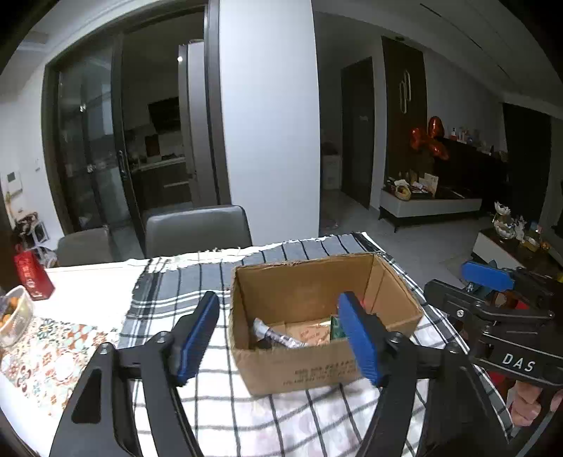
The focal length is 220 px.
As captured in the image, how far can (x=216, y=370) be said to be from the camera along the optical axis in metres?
0.307

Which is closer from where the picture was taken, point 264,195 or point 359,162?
point 264,195

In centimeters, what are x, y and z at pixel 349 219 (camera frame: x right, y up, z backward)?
(85.4, 22.9, -250.1)

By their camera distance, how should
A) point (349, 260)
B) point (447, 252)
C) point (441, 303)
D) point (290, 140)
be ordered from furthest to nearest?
point (447, 252) > point (290, 140) > point (349, 260) > point (441, 303)

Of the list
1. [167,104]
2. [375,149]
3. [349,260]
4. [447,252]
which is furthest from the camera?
[167,104]

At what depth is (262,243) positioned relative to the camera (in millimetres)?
1550

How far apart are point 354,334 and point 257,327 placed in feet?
0.976

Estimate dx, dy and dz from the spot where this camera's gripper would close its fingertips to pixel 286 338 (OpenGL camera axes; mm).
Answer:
(13, -130, -201)

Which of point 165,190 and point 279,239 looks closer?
point 279,239

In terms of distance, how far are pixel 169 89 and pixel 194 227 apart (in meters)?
3.175

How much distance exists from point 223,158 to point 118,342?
1141 millimetres

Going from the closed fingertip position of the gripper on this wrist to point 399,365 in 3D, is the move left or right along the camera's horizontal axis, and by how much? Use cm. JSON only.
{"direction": "right", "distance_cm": 4.4}

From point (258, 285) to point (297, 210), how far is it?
3.875ft

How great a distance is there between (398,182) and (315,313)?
2.185 meters

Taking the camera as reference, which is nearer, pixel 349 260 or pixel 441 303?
pixel 441 303

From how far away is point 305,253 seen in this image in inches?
24.11

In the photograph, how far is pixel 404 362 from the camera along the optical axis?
0.060 m

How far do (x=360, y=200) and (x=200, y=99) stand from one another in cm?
252.0

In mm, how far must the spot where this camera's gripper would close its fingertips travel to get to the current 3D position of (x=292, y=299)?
238

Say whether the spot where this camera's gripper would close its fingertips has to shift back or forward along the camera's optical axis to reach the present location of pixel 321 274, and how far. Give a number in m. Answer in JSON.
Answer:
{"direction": "forward", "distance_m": 0.206}

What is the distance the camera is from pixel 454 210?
218.7 cm

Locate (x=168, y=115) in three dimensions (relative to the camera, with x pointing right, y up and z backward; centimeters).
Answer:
(-175.1, 196.5, -270.7)

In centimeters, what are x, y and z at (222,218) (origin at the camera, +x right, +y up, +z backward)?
(-18.2, 6.6, -68.3)

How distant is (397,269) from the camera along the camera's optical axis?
511 millimetres

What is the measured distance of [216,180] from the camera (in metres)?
1.317

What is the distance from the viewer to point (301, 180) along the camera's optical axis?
1370 millimetres

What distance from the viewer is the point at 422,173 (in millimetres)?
2188
